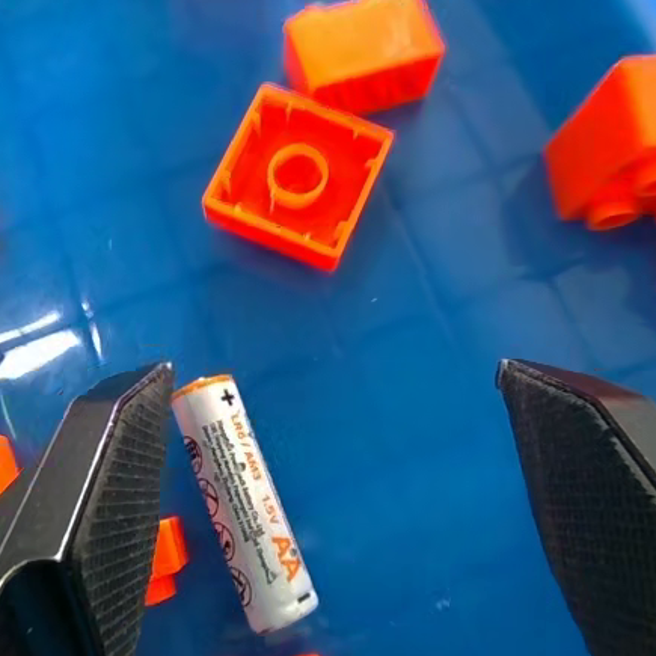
Query: How wide should I open the fingers to get around the single silver-grey battery at <242, 505>? Report lengths in mm. No need to be exact.
Result: Something like 14 mm.
Query: I need the length of the single silver-grey battery at <242, 505>. Report lengths in mm. No need to be exact.
Result: Approximately 49 mm.
